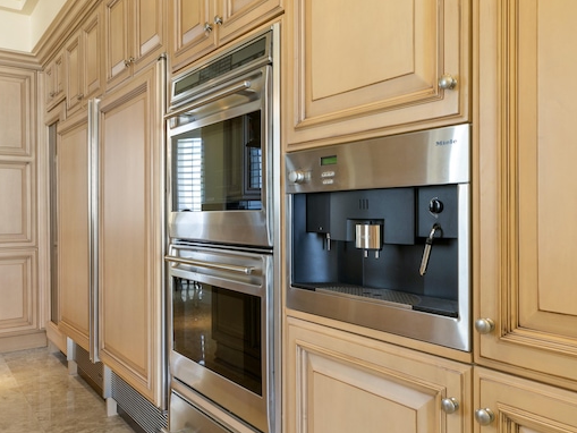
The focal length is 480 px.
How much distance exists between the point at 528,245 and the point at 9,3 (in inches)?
166

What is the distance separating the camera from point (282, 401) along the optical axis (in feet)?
4.15

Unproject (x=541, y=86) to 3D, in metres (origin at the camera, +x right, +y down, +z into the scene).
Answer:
(0.38, -0.20, 0.75)

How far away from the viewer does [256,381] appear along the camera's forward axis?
1.37 m

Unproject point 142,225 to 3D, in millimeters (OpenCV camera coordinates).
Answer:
(-622, 36, 1991)

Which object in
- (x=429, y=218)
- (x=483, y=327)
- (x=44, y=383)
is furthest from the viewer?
(x=44, y=383)

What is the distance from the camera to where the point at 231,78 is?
4.72ft

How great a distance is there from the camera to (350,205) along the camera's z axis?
1.13 meters

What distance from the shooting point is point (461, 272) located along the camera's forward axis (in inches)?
33.5

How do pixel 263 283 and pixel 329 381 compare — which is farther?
pixel 263 283

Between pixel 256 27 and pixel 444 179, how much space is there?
776mm

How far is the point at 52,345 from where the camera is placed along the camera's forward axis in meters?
3.68

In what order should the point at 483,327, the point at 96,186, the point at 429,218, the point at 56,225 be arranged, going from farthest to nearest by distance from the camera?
1. the point at 56,225
2. the point at 96,186
3. the point at 429,218
4. the point at 483,327

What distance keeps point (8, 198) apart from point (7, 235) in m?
0.28

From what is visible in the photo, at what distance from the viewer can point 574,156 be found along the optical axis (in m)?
0.72

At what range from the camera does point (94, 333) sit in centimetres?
246

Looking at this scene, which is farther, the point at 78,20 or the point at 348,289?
the point at 78,20

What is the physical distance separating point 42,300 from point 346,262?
10.9ft

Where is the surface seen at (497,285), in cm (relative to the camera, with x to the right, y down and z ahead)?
(34, 11, 80)

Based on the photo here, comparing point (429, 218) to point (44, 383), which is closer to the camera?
point (429, 218)

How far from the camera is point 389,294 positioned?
1.06 m

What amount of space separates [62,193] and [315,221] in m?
2.45

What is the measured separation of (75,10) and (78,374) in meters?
2.32
